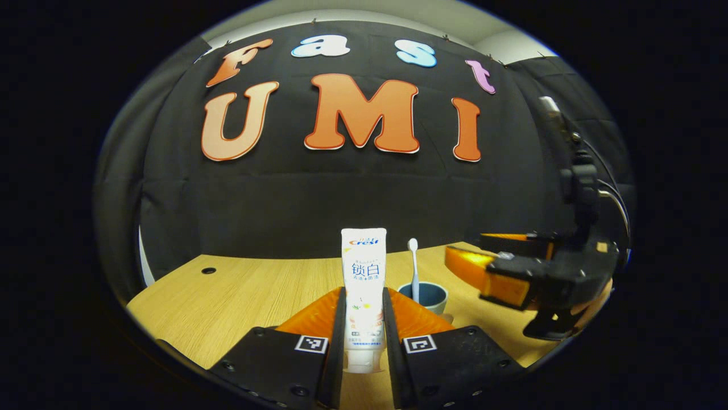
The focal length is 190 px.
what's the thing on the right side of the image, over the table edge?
It's another black gripper with orange fingers.
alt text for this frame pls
Fisheye view of a gripper at a wooden table in front of a black curtain with "Fast UMI" in colorful letters.
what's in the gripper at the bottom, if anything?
It's holding a white Crest toothpaste tube upright between its jaws.
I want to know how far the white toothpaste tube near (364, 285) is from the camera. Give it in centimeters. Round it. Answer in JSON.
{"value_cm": 13}
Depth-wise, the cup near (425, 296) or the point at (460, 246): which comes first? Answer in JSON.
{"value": "cup near (425, 296)"}
